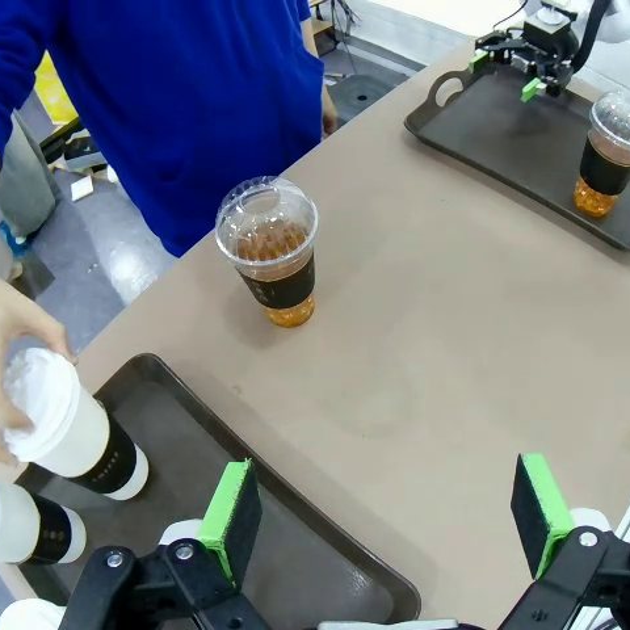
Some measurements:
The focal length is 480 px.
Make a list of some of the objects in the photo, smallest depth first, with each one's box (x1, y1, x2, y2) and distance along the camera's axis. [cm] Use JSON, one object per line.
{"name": "clear plastic cup", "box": [215, 177, 319, 327], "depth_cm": 39.0}
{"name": "dark brown tray", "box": [18, 354, 420, 630], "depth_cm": 40.0}

